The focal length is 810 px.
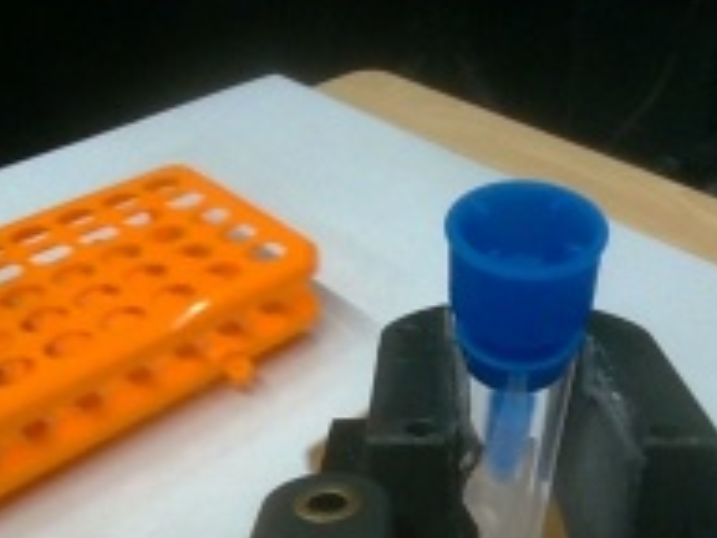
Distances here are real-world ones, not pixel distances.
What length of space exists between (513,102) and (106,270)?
1422 millimetres

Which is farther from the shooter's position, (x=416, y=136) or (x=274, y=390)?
(x=416, y=136)

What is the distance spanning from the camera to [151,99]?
131.9cm

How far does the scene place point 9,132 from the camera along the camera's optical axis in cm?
115.6

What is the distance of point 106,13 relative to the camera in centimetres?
121.9

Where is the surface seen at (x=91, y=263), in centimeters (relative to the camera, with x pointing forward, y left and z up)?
(36.1, 11.4, 0.2)

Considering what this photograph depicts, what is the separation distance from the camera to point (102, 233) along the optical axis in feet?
1.292

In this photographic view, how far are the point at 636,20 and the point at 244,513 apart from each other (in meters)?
1.402

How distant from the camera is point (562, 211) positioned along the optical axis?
0.235 feet

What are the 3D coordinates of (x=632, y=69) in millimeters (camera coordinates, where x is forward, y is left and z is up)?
(1522, -519, 375)

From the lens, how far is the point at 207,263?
355 millimetres

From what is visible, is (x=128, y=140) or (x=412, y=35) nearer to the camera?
(x=128, y=140)

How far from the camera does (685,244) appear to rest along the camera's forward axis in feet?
1.514

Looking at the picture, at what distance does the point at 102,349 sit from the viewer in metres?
0.310

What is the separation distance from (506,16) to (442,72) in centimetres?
17.6

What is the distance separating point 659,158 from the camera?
5.247 feet

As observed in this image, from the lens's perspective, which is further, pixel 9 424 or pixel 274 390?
pixel 274 390

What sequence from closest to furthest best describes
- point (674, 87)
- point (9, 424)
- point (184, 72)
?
point (9, 424) < point (184, 72) < point (674, 87)

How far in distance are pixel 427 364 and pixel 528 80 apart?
5.339ft

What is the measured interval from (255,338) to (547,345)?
0.290 meters

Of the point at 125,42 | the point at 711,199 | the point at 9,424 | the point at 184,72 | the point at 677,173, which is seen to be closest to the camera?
the point at 9,424

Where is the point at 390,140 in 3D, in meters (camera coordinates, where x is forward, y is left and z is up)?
(0.555, -0.023, 0.086)

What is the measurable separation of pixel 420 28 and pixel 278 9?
32.5cm
